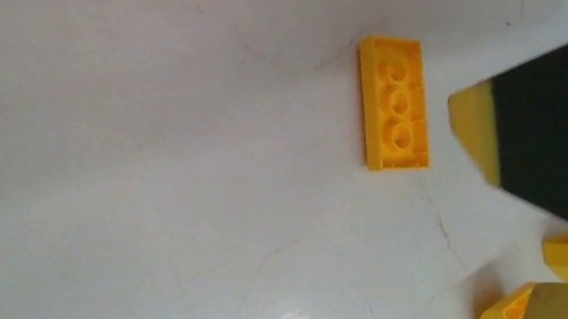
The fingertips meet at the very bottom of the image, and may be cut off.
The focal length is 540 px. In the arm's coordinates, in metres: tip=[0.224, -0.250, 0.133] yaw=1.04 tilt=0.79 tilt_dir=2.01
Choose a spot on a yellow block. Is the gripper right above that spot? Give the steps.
Yellow block: at (391, 63)
Going straight down, the gripper lands at: (95, 260)
Gap right in the image ≈ 0.137 m
Gap up in the image ≈ 0.087 m
Image right, in the arm's axes = (cos(yaw), sin(yaw)) = (cos(1.04), sin(1.04)) = (0.506, 0.862)
Image up, in the arm's axes = (-sin(yaw), cos(yaw)) = (-0.862, 0.506)
Move = gap right × image right + gap up × image up = 0.137 × (0.506, 0.862) + 0.087 × (-0.862, 0.506) = (-0.006, 0.162) m
Target = tip + move = (0.224, -0.250) + (-0.006, 0.162) = (0.218, -0.088) m
Length of the move = √((-0.006)² + 0.162²) = 0.162 m
Lined up (within 0.02 m)? 0.162 ≥ 0.02, so no
